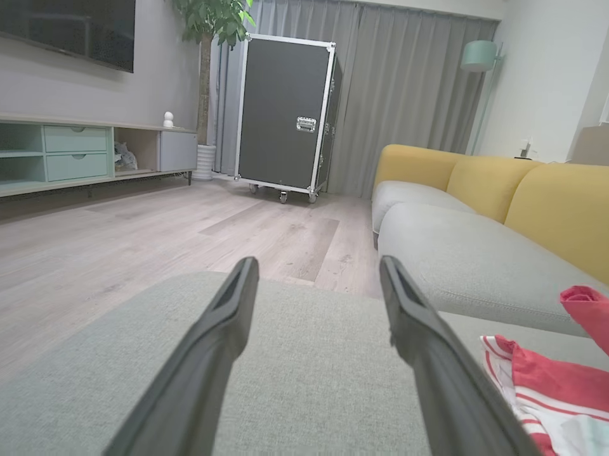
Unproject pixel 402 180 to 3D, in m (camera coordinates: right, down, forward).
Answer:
(0.871, -0.424, 2.742)

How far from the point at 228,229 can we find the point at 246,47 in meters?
1.565

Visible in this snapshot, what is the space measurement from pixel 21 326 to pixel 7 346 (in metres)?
0.082

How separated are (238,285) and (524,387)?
0.299 m

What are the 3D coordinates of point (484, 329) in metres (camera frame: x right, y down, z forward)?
(0.250, 0.142, 0.412)

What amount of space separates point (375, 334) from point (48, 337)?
35.43 inches

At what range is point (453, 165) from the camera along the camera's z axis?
2.602m

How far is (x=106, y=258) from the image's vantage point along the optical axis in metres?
1.281

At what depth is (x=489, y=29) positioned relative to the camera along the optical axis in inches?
122.48

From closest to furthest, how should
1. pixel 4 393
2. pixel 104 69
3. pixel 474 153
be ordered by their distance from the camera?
pixel 4 393, pixel 104 69, pixel 474 153

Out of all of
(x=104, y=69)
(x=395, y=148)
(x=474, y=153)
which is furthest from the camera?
(x=474, y=153)

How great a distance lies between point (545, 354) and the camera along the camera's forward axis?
0.356m

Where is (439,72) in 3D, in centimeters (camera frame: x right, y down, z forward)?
(143.6, -165.3, 326.9)

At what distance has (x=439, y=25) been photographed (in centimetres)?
318.4

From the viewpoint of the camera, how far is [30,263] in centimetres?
115.5

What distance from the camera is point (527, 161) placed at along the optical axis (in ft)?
5.156

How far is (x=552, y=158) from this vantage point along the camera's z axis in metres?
1.723

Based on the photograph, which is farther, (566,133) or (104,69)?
(104,69)

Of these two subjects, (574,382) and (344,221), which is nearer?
(574,382)

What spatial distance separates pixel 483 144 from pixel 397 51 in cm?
135.4

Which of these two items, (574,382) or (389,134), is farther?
(389,134)

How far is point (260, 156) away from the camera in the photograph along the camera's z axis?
267.7 cm

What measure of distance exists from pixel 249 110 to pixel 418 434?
8.805 feet
